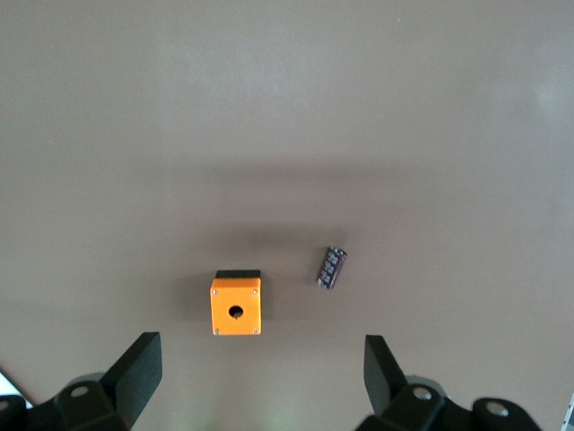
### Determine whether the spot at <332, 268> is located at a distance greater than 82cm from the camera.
No

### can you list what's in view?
there's an orange box with a round black hole and a black end, a small dark capacitor-like cylinder, and two black gripper fingers on a plain greyish surface.

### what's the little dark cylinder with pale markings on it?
it looks like an electrolytic capacitor.

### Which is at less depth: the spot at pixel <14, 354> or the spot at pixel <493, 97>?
The spot at pixel <493, 97>

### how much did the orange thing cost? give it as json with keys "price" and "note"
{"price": null, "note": "can't tell the price from a photo"}

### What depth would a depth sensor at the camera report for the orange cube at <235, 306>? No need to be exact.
~53cm

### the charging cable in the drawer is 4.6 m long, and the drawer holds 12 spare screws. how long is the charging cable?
the charging cable is 4.6 m long.

